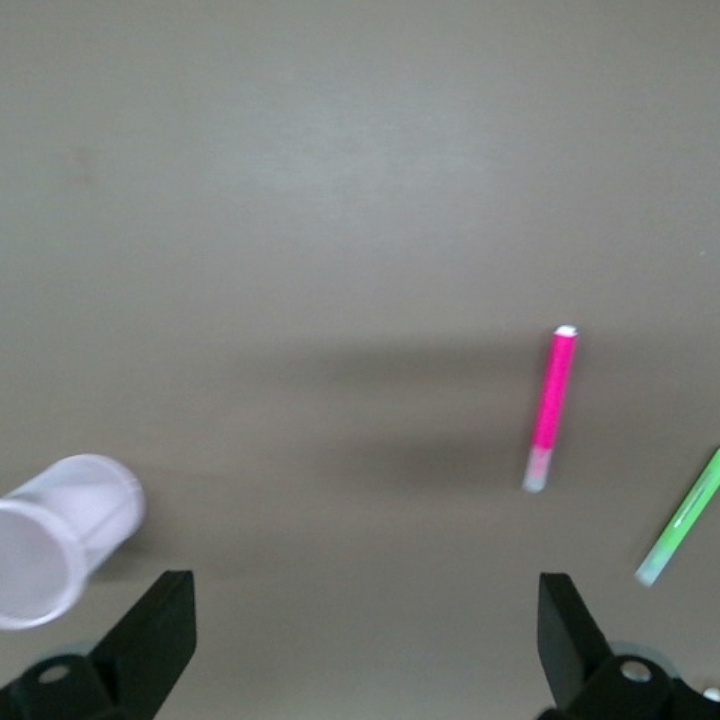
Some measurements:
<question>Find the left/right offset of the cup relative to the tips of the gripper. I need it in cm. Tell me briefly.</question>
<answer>About 27.6 centimeters left.</answer>
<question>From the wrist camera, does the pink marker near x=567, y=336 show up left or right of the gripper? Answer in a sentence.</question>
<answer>I'd say right.</answer>
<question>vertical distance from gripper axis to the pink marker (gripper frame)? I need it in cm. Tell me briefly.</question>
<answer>Approximately 5.9 centimeters up.</answer>
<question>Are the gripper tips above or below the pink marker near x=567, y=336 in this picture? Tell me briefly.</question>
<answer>The gripper tips appear below the pink marker near x=567, y=336 in the picture.</answer>
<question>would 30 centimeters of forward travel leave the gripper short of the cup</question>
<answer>No.</answer>
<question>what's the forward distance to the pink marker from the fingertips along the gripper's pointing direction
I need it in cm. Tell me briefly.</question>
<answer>27.7 centimeters forward.</answer>
